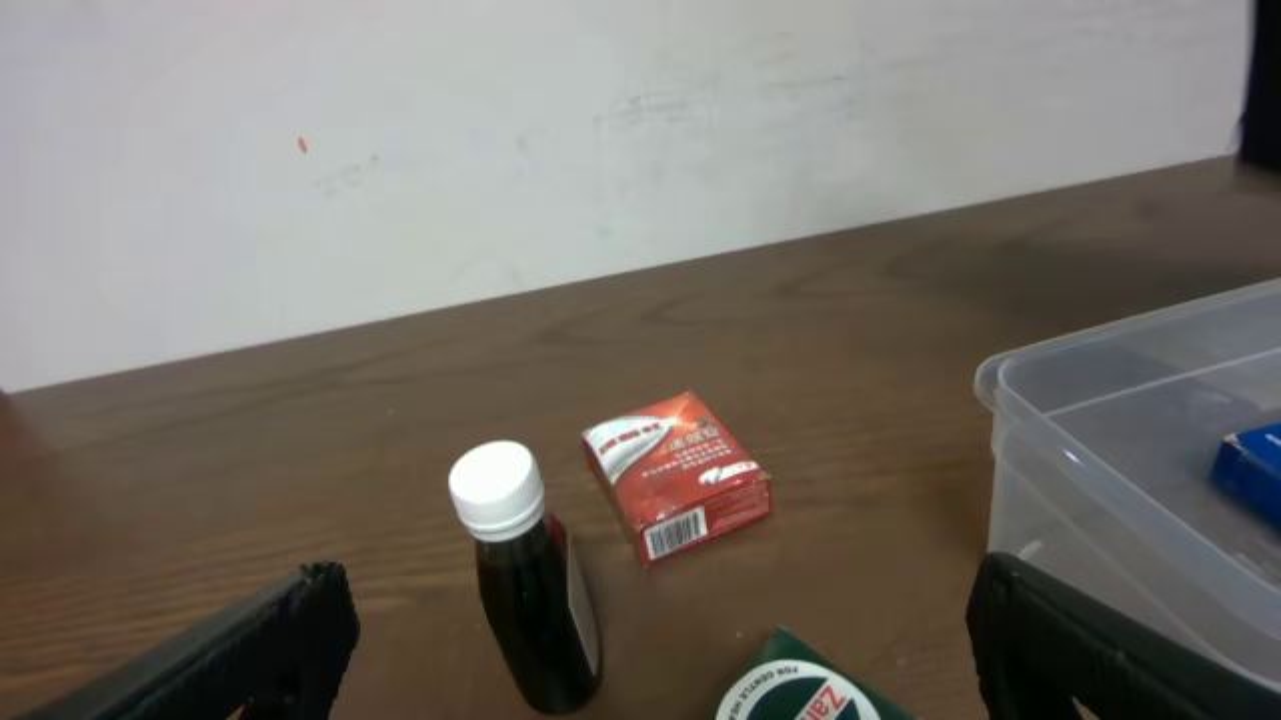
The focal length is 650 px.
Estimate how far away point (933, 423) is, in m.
0.374
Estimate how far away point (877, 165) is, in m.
0.594
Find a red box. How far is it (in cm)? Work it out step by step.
Position in the image: (683, 481)
Edge pixels: (613, 499), (740, 446)
Apparent size = √((740 − 613)² + (499 − 446)²) = 138 px
Physical size ≈ 6.9 cm
Depth = focal length × physical size ÷ apparent size = 650 × 6.9 ÷ 138 = 32.5 cm
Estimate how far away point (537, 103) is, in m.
0.535
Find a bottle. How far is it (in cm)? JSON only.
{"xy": [535, 599], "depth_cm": 23.1}
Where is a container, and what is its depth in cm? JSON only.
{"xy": [1117, 401], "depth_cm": 27.7}
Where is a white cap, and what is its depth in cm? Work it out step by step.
Position in the image: (495, 481)
Edge pixels: (482, 445), (512, 536)
Apparent size = √((512 − 482)² + (536 − 445)²) = 96 px
Physical size ≈ 3.4 cm
Depth = focal length × physical size ÷ apparent size = 650 × 3.4 ÷ 96 = 23.0 cm
